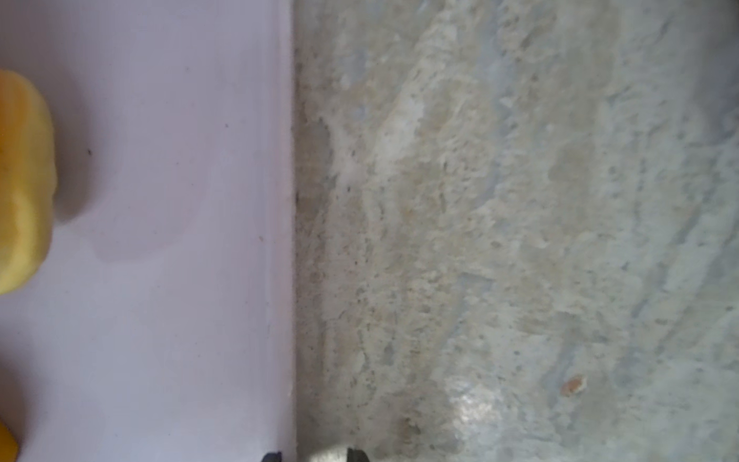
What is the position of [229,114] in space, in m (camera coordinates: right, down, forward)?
(-0.036, -0.027, 0.088)

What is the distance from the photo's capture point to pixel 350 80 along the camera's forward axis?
9.1cm

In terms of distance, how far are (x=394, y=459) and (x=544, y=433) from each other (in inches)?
1.59

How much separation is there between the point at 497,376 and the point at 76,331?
0.388 ft

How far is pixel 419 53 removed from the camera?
3.60 inches

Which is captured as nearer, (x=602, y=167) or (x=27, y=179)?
(x=27, y=179)

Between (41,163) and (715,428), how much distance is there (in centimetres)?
17.2

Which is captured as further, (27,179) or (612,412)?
(612,412)

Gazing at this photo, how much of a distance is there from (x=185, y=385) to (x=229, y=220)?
4.6 cm

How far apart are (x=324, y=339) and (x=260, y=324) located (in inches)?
0.71

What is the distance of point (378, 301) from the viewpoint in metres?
0.094

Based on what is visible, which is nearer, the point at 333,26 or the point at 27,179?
the point at 27,179

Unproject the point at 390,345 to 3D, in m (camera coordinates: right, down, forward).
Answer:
(0.005, 0.029, 0.095)

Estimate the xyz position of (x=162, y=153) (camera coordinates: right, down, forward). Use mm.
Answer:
(-54, -19, 87)

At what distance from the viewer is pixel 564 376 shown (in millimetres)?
98

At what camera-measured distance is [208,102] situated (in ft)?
0.286

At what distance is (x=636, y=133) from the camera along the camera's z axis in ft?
0.310

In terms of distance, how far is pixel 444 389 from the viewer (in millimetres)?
96

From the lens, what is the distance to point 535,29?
0.092 meters

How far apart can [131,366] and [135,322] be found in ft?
0.041

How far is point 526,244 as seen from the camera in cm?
9.5
